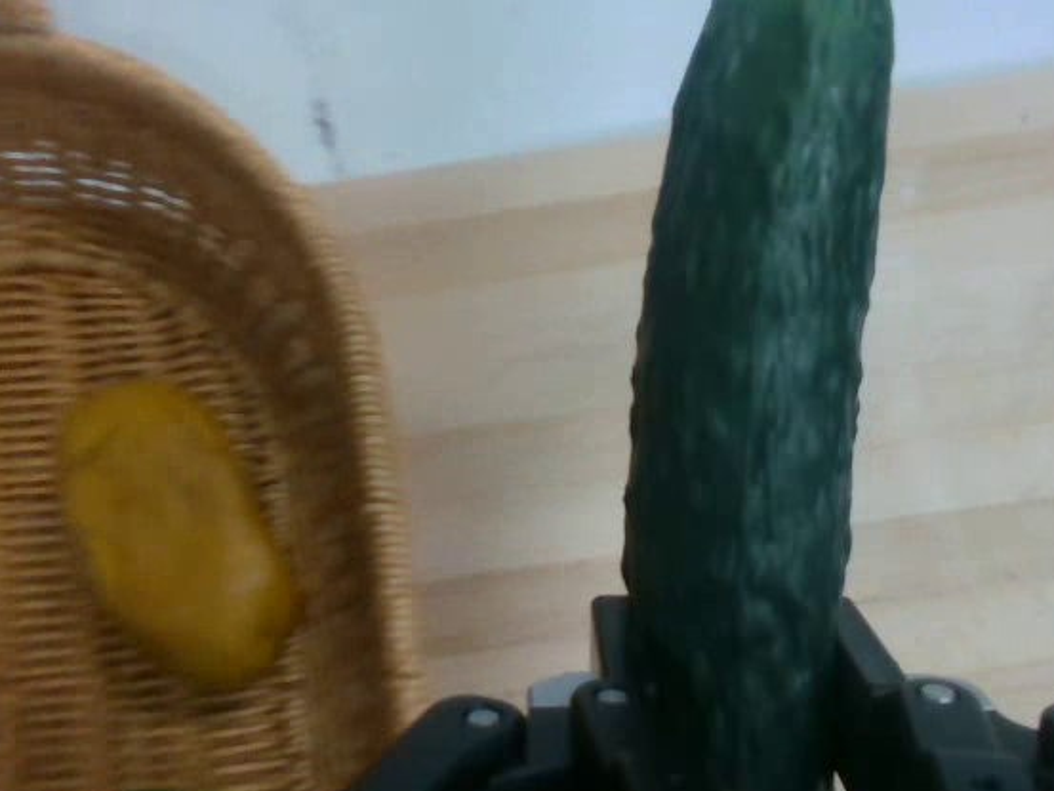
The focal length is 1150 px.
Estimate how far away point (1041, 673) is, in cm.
34.9
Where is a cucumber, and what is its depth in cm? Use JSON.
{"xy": [753, 418], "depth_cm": 14.5}
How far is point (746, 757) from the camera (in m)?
0.15
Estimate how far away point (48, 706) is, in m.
0.36
